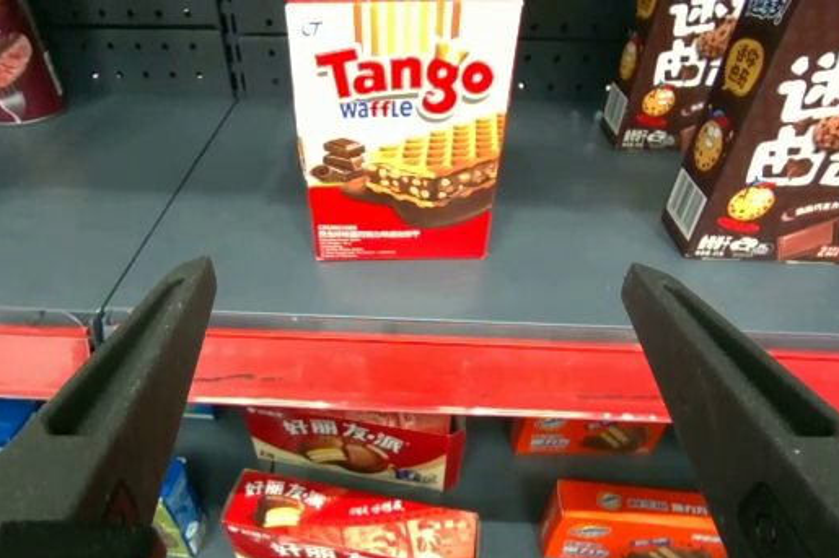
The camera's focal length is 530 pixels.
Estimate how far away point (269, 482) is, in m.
0.50
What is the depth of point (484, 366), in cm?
24.9
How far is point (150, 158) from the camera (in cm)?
37.8
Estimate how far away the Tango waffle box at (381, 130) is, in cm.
24.1
